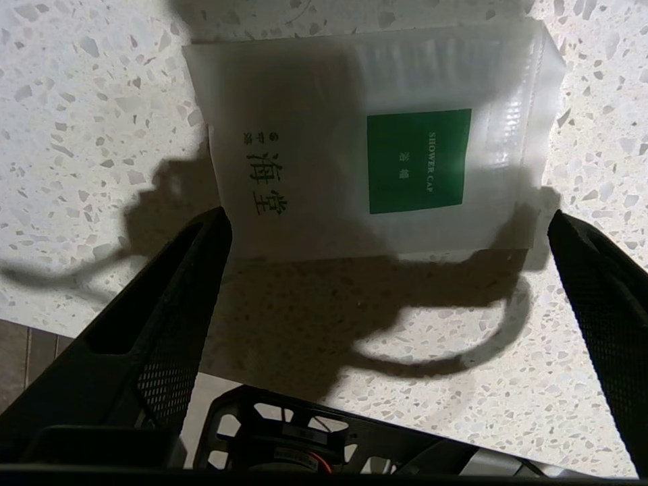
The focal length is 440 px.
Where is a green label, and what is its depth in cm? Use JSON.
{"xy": [416, 140], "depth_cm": 12.6}
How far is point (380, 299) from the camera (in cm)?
15.9
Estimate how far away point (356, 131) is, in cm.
12.5
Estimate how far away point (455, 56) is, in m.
0.12
